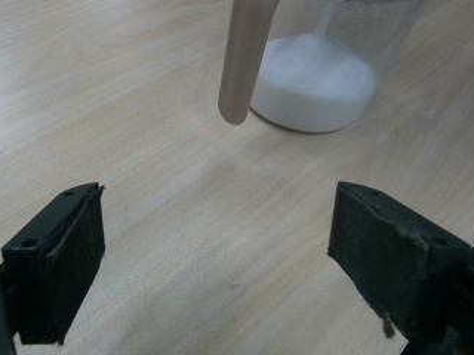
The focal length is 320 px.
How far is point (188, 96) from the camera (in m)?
0.207
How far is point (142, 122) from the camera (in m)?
0.193
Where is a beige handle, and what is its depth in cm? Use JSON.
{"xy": [246, 24], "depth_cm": 12.5}
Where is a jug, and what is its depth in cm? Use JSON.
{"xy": [329, 40], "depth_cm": 14.6}
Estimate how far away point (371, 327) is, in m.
0.127
